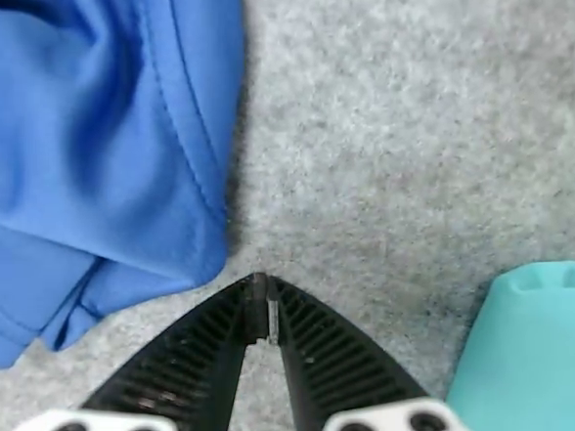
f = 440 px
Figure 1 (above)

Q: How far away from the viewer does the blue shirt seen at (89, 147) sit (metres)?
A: 0.087
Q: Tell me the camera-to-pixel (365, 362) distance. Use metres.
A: 0.091
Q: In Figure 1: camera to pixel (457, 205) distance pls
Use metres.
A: 0.121
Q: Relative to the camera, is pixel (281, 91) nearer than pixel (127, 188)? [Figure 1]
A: No
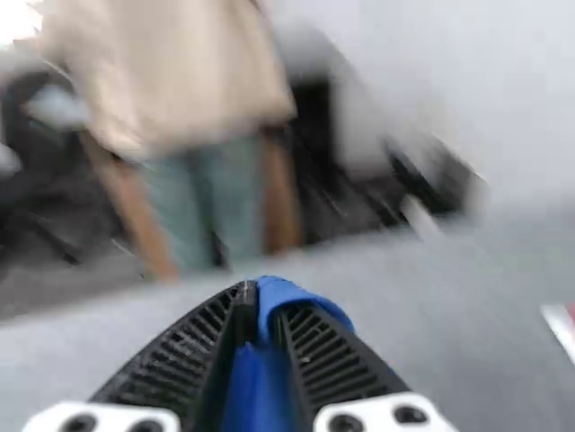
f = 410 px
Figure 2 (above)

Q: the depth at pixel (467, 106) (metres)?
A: 1.319
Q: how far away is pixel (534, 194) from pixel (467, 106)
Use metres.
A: 0.394
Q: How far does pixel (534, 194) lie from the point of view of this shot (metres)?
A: 1.061
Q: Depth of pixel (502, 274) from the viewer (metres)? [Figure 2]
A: 0.500
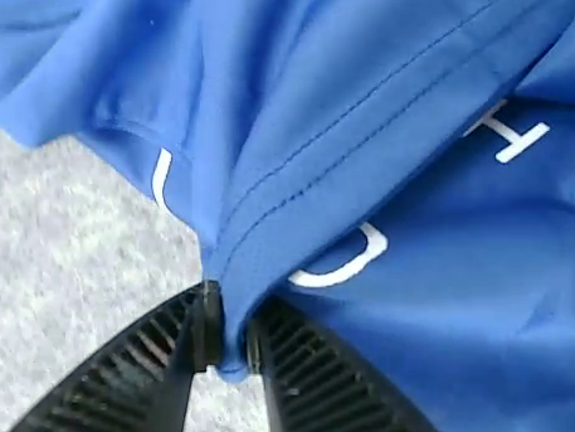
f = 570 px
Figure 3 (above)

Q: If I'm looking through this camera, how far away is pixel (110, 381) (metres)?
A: 0.095
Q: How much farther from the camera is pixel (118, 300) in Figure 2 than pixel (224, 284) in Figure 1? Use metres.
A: 0.452
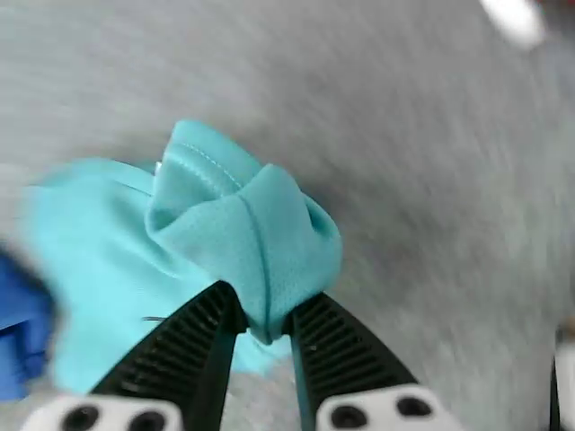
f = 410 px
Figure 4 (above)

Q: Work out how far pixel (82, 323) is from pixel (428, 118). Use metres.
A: 0.245
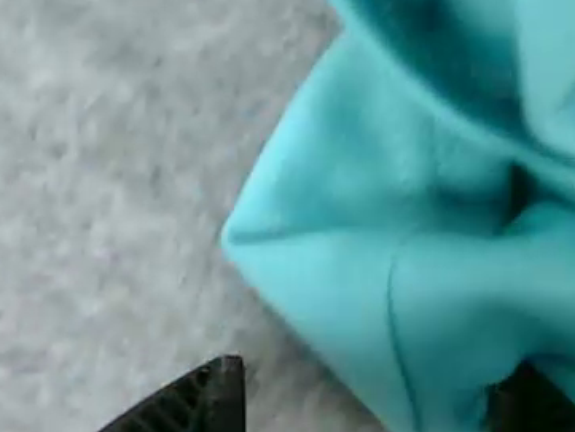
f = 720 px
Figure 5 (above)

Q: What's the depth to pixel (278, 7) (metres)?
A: 0.107
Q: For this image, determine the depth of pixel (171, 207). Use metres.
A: 0.116
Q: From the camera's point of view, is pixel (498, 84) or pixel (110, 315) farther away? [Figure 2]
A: pixel (498, 84)
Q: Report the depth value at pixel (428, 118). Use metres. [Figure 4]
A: 0.248
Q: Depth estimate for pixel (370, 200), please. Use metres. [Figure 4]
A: 0.251
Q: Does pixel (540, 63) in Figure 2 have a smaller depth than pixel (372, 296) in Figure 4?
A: No
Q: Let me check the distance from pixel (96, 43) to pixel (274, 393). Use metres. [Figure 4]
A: 0.250
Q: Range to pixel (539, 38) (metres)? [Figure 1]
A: 0.110
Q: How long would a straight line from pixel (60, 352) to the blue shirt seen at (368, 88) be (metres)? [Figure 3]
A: 0.149
